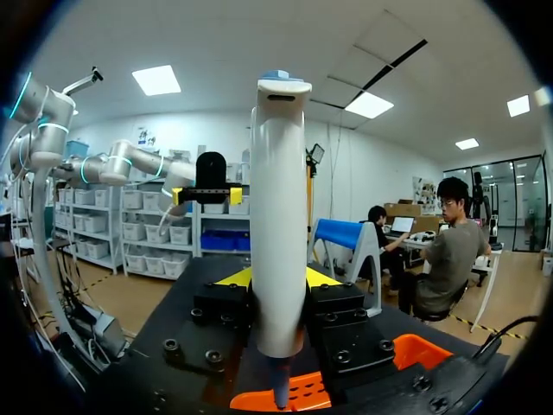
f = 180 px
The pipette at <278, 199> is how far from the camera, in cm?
The depth is 7.1cm.

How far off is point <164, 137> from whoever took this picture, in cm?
Roughly 241.2cm from the viewpoint.

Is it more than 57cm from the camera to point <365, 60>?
yes

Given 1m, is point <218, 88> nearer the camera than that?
no

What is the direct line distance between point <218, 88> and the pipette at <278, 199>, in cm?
Estimated: 264.0cm.

